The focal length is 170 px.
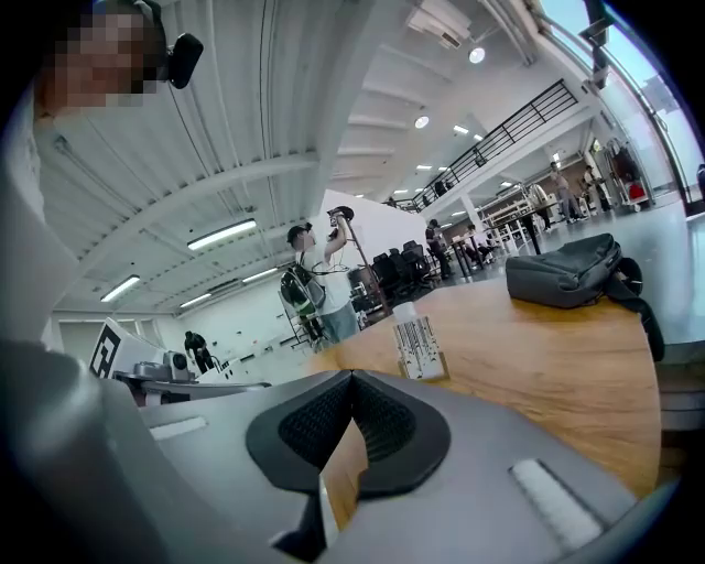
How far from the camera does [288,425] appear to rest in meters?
0.049

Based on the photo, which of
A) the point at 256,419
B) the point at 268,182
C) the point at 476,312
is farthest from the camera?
the point at 268,182

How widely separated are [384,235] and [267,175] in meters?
2.890

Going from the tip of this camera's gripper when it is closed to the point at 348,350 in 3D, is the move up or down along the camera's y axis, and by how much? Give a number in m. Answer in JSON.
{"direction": "down", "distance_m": 0.224}

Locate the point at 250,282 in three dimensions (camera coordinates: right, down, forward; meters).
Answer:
(-2.875, -0.140, 4.266)

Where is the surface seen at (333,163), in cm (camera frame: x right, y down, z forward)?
(-26.5, -166.8, 193.5)

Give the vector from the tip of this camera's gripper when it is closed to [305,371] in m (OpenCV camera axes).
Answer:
(-0.191, 0.300, 0.536)

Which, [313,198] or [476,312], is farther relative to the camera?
[313,198]

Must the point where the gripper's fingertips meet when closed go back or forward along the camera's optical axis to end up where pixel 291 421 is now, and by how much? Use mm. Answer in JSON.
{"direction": "back", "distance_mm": 55}

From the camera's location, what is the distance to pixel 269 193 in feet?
7.533

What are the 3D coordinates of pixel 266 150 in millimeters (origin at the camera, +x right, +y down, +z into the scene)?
(-1036, -1638, 1525)

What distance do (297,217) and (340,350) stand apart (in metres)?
3.480

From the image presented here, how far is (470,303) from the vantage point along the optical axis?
23.74 inches

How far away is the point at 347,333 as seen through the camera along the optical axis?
1416 mm

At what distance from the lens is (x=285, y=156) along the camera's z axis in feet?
5.672

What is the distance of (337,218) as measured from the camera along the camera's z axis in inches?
59.47

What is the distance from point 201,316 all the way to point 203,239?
2984mm

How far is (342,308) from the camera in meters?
1.415

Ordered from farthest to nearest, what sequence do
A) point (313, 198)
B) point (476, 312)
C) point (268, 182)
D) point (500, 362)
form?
1. point (313, 198)
2. point (268, 182)
3. point (476, 312)
4. point (500, 362)

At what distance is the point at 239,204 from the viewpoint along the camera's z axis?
2178 mm

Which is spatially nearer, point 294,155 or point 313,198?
point 294,155

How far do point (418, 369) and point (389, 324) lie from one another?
500mm

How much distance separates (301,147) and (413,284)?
3.054 meters

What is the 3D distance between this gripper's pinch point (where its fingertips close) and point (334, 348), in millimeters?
747

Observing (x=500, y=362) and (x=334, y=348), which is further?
(x=334, y=348)

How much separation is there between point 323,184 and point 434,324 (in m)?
2.587

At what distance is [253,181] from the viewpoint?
6.252 ft
